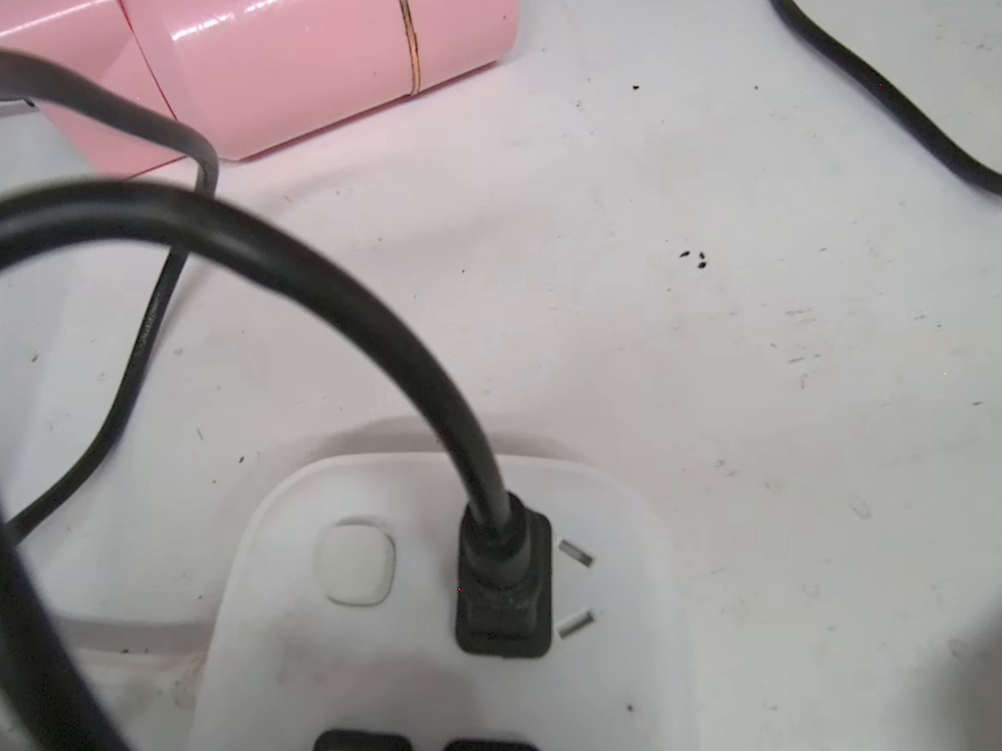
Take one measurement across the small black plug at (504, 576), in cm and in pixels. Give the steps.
Physical size: about 1.7 cm
Edge pixels: (458, 576), (551, 576)
Size in the image = 551 - 458 = 93 px
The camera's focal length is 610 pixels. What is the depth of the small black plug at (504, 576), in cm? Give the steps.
Distance from the camera = focal length * physical size / size in the image = 610 * 1.7 / 93 = 11.2 cm
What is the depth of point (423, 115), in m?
0.223
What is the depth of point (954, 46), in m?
0.209
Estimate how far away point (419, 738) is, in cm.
11.3
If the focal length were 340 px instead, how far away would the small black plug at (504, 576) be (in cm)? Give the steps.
Distance from the camera = focal length * physical size / size in the image = 340 * 1.7 / 93 = 6.2 cm
